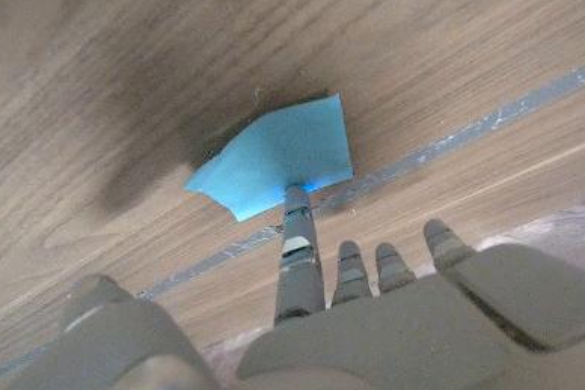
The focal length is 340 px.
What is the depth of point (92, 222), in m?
0.177
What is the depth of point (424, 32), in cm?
12.4
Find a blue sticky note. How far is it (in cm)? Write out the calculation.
Pixel: (287, 149)
Endpoints: (194, 190), (345, 131)
Size in the image = sqrt((345 - 194)^2 + (190 - 131)^2) = 162 px
Real size: about 7.9 cm
Depth = focal length * real size / size in the image = 340 * 7.9 / 162 = 16.6 cm
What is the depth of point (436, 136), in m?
0.187
